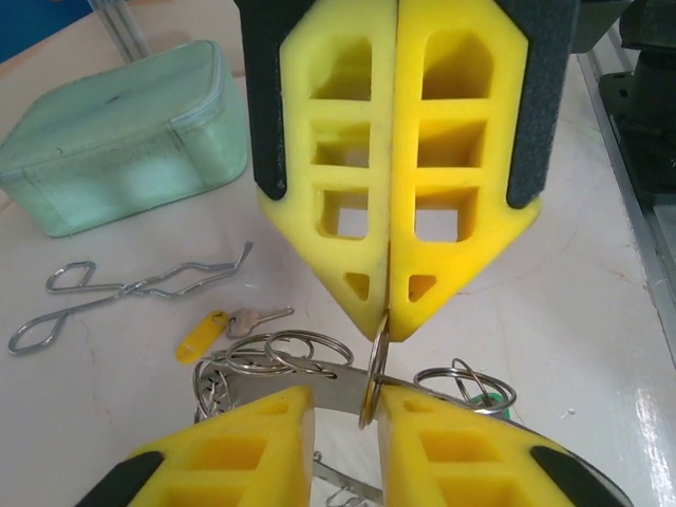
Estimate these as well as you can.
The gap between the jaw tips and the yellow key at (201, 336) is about 24.7 cm.
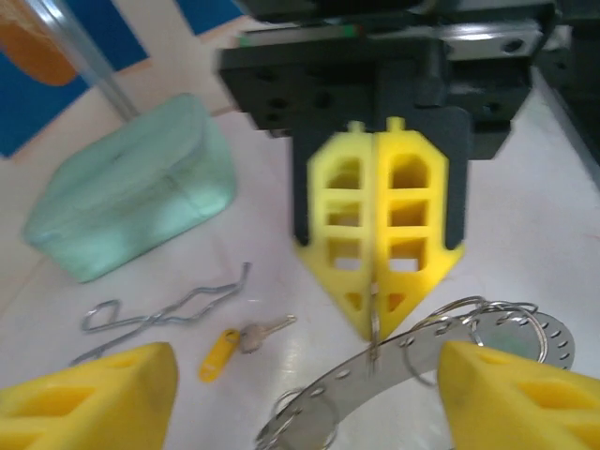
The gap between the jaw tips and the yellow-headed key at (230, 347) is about 23.7 cm.
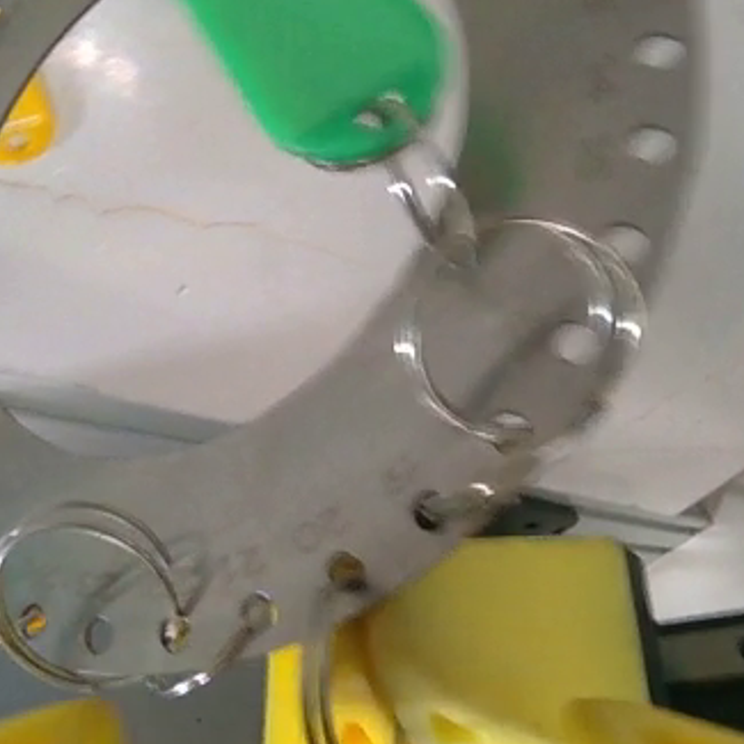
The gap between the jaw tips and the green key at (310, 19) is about 7.8 cm.
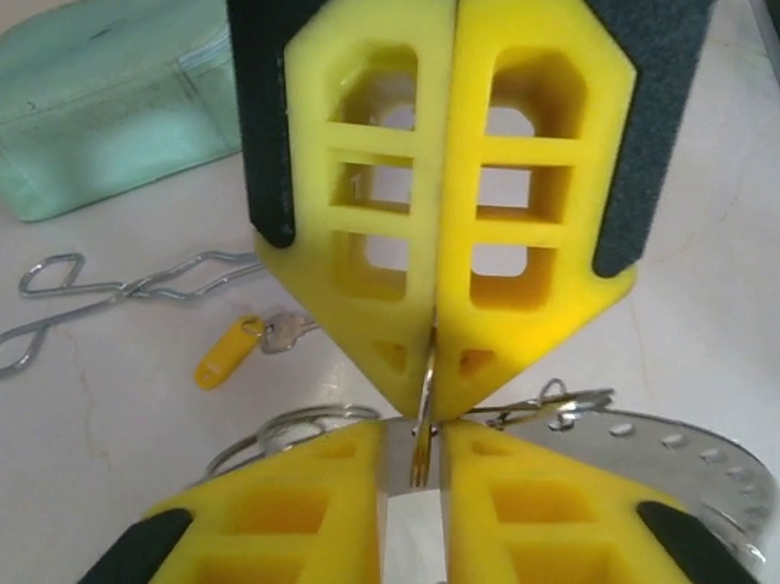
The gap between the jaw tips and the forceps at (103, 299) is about 34.9 cm.
